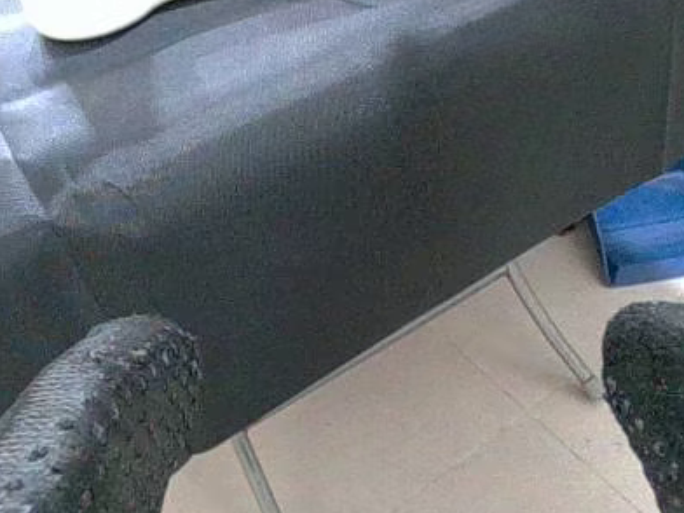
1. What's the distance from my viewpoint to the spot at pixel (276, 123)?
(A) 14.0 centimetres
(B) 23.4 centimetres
(B)
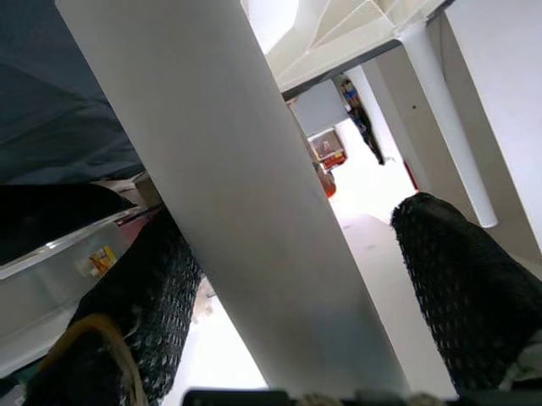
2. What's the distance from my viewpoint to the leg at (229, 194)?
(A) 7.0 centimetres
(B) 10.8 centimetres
(A)
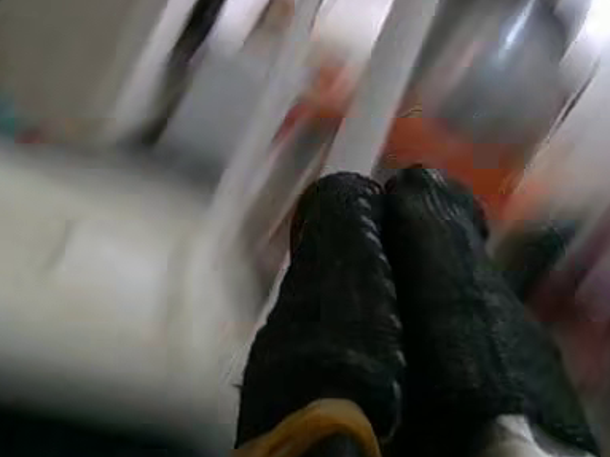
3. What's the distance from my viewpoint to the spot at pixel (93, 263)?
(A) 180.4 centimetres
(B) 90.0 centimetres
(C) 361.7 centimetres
(B)
